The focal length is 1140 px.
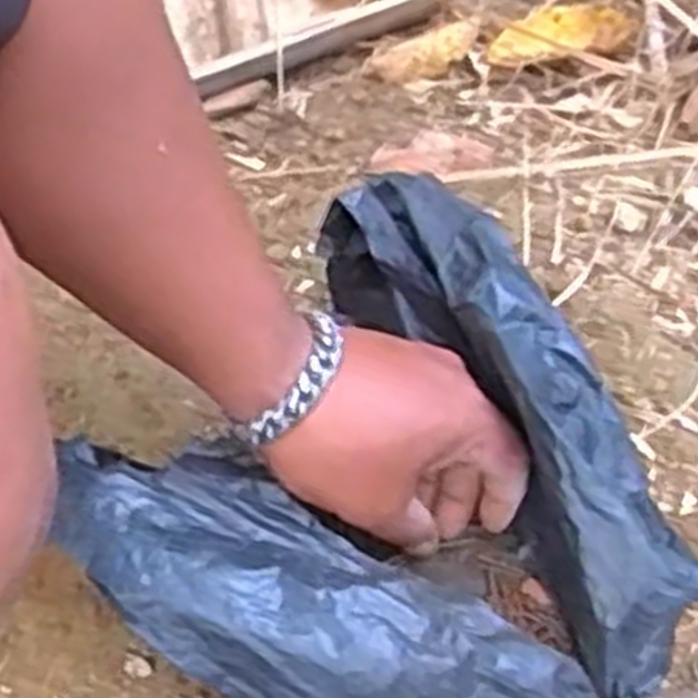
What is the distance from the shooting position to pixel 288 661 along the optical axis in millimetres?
436

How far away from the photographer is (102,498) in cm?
45.3

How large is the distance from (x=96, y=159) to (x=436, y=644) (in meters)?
0.223

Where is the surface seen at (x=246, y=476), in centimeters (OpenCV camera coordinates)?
(-4.2, 5.3, 47.4)

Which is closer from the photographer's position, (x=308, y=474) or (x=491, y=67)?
(x=308, y=474)

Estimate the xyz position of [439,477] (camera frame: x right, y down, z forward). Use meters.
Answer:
(0.041, 0.059, 0.515)

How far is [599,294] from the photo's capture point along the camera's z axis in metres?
0.622

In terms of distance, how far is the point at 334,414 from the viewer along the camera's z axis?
448 millimetres

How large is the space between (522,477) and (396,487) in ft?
0.215

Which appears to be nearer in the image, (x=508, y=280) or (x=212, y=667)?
(x=212, y=667)

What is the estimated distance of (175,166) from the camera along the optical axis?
0.380 meters

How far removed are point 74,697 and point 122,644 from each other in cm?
3.0

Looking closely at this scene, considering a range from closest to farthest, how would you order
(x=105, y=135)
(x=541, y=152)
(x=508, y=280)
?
(x=105, y=135) → (x=508, y=280) → (x=541, y=152)

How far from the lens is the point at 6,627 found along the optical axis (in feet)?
1.724

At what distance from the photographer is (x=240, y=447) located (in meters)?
0.480

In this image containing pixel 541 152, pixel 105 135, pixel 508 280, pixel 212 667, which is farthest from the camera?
pixel 541 152

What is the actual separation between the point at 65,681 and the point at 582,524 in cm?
23.9

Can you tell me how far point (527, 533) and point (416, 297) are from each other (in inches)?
4.79

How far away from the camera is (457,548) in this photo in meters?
0.522

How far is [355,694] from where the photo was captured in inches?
17.28

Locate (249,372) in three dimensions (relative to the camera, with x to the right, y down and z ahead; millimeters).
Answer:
(-37, 9, 430)

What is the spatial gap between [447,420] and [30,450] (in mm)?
255
